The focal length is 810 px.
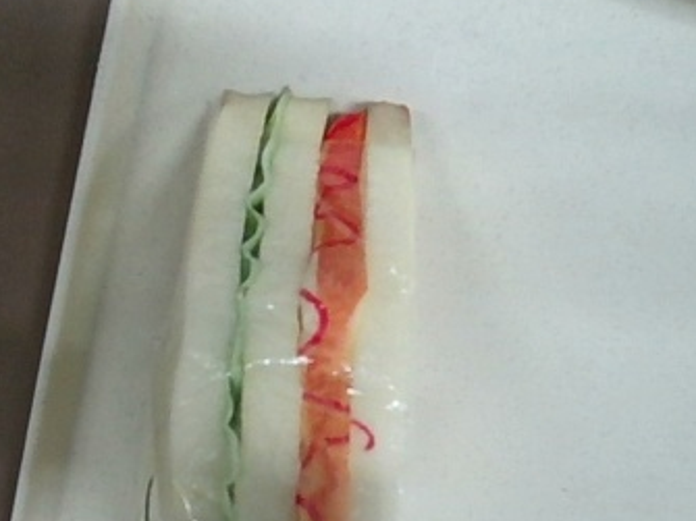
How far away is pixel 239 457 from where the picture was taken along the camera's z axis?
149mm

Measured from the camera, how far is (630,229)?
0.228m

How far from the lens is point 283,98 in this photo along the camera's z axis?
0.199m

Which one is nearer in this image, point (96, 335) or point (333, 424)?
point (333, 424)

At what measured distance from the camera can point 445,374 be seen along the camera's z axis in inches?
9.21

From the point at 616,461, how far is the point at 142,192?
0.163m

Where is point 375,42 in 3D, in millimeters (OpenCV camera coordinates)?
(6, -53, 205)

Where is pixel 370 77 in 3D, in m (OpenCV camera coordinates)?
(0.005, -0.045, 0.207)

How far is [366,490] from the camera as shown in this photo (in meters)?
0.150

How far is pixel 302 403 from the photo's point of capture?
0.153 metres

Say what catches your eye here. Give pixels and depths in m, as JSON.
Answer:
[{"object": "sandwich", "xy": [283, 443], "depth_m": 0.150}]

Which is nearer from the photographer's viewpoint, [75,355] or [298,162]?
[298,162]

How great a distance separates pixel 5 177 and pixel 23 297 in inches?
1.28

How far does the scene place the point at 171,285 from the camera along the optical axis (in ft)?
0.707

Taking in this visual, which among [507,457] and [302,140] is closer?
[302,140]

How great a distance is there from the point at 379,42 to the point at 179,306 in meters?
0.085

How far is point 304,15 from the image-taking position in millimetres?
201

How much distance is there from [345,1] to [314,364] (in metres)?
0.094
